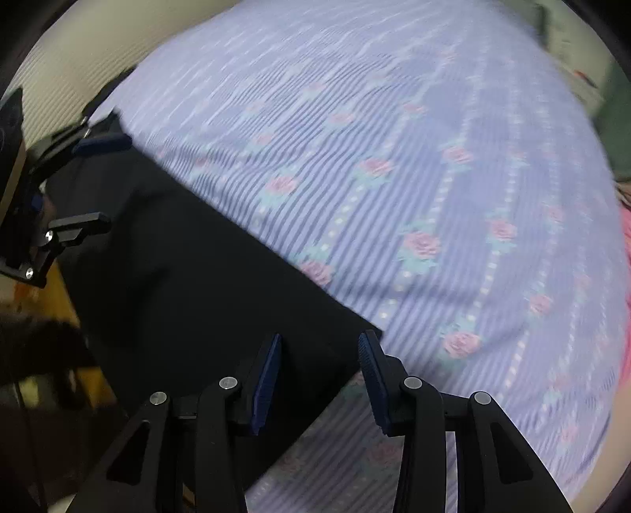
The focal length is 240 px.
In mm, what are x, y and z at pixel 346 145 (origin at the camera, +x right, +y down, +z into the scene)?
(25, -109, 192)

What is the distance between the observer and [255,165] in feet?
0.660

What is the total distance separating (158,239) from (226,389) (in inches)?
6.79

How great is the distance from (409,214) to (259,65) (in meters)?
0.341

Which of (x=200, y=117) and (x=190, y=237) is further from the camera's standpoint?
(x=200, y=117)

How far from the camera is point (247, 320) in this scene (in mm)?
152

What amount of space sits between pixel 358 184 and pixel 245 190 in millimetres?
95

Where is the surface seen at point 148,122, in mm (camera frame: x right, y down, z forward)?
(-298, -258, 287)

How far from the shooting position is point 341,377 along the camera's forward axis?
5.29 inches

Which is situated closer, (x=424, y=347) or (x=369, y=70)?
(x=424, y=347)

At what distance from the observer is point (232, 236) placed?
0.172 m

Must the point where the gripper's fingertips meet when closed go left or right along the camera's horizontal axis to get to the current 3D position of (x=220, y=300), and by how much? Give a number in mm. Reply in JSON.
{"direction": "left", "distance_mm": 69}

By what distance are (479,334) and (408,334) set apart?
0.175ft

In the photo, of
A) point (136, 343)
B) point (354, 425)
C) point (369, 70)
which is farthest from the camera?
point (369, 70)

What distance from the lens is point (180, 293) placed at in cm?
16.5

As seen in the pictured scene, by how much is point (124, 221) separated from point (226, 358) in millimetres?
188

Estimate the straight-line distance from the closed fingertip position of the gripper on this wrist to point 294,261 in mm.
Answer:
60

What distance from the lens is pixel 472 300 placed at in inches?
5.63

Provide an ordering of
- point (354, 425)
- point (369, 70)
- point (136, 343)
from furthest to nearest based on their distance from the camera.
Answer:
point (369, 70) → point (136, 343) → point (354, 425)

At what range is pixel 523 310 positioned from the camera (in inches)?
5.22

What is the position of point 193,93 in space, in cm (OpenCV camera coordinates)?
(-20.5, -29.0, 28.3)

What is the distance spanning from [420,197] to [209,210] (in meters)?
0.170

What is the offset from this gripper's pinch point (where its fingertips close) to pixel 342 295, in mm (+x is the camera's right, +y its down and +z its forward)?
(15, -19, 29)

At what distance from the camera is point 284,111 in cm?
22.1

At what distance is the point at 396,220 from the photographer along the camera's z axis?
16.6cm

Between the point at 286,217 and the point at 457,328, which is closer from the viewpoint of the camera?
the point at 457,328

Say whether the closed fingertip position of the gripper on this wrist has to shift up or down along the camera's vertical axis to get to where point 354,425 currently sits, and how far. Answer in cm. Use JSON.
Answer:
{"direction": "down", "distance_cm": 6.3}
